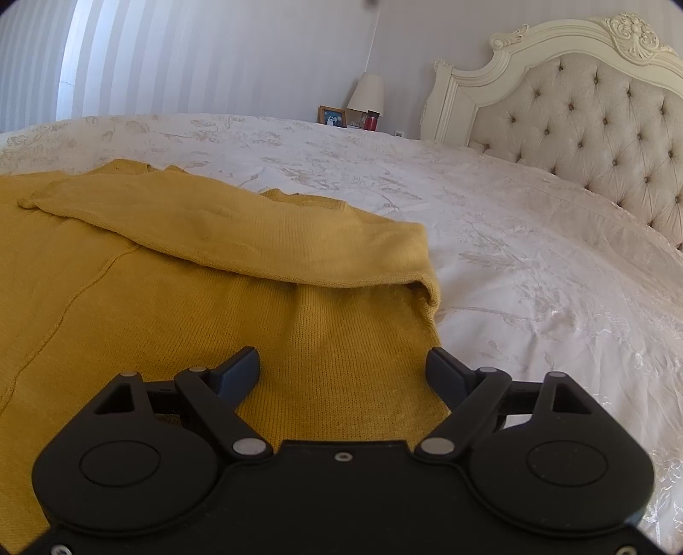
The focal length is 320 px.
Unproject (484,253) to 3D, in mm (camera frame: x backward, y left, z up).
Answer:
(-320, -148, 31)

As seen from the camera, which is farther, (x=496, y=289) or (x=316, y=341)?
(x=496, y=289)

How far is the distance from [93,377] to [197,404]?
67mm

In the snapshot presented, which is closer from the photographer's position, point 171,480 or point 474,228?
point 171,480

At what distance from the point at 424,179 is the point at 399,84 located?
4.142 feet

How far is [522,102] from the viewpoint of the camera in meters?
1.04

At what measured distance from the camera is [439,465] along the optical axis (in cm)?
5.1

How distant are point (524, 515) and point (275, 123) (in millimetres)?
867

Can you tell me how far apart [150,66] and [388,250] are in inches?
56.44

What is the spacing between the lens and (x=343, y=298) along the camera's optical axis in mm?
178

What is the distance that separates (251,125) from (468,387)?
0.76 m

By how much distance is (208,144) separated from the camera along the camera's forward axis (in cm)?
50.9

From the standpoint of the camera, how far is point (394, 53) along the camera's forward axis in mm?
1479

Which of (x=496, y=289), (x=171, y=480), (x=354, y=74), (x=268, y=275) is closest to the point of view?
(x=171, y=480)

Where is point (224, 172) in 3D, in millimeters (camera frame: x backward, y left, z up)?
(-337, 143, 128)

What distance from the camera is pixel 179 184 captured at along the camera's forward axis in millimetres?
250

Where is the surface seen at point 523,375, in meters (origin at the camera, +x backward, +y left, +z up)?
(-0.160, -0.103, -0.054)

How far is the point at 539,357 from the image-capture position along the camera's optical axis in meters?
0.18

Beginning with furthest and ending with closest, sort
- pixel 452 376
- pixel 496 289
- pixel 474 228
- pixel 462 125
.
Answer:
pixel 462 125 → pixel 474 228 → pixel 496 289 → pixel 452 376

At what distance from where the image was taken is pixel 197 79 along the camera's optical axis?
1.11 meters

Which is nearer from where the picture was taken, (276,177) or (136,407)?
(136,407)

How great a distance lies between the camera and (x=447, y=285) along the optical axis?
0.23 meters

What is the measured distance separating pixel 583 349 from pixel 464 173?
77.6cm
